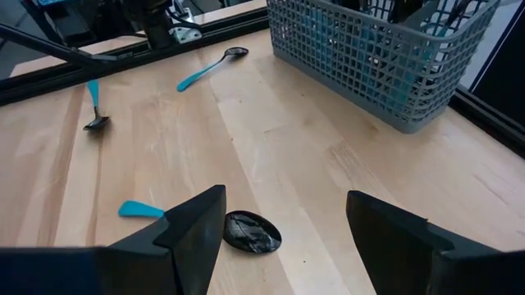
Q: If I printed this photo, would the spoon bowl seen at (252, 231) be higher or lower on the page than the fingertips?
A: lower
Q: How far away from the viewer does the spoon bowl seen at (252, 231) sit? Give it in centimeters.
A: 26.9 cm
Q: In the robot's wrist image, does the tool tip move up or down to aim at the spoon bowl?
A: down
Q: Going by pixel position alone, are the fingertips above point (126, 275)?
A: yes
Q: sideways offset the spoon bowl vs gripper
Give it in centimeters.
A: 2.3 cm left
